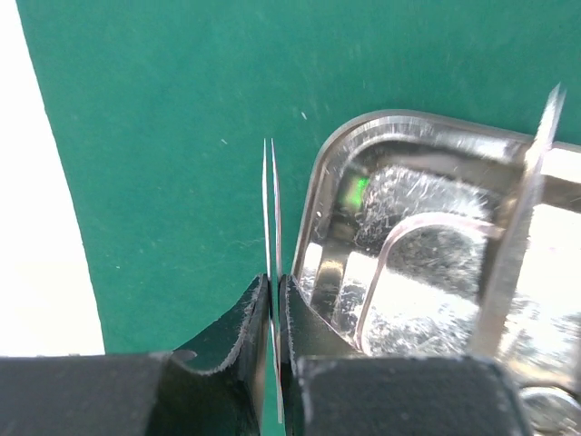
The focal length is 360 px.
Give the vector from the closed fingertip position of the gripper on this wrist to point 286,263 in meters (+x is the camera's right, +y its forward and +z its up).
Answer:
(0.003, 0.037, 0.002)

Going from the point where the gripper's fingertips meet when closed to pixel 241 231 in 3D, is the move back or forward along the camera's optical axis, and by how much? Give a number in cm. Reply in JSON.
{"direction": "forward", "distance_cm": 4.3}

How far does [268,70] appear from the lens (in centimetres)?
16.0

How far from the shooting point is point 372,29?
0.448 ft

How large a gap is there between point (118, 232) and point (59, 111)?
8.8 centimetres

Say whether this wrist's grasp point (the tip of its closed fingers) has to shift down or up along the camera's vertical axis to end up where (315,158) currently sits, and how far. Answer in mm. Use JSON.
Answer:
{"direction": "up", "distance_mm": 53}

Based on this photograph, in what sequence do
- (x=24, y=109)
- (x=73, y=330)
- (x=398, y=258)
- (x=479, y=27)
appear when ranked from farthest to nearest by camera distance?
(x=73, y=330) → (x=24, y=109) → (x=398, y=258) → (x=479, y=27)

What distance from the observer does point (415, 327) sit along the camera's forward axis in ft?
0.532

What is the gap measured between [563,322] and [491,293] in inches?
1.04

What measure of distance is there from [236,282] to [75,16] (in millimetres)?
179

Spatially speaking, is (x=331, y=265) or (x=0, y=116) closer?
(x=331, y=265)

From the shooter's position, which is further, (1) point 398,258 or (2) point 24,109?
(2) point 24,109

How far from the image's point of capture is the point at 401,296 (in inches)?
6.34

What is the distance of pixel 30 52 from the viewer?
228 millimetres

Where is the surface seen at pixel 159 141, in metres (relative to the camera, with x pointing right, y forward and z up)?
(-0.078, 0.200, 0.045)

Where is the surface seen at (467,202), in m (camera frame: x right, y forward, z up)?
(0.068, 0.139, 0.007)

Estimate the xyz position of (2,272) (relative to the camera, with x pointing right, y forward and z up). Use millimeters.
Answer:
(-286, 340, -50)

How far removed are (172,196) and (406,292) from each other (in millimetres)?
139

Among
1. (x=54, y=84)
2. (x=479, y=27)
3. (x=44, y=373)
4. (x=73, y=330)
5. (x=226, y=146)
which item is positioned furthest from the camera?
(x=73, y=330)

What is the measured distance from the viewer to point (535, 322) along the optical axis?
0.459 ft

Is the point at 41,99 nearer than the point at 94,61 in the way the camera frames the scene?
No

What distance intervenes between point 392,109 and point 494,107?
36 mm

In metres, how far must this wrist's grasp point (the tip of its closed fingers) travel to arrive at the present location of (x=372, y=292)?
0.049

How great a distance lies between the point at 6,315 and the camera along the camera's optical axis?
36.2 cm

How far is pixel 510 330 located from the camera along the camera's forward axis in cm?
14.5

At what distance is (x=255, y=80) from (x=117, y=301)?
0.194 metres

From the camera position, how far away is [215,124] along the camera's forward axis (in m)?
0.180
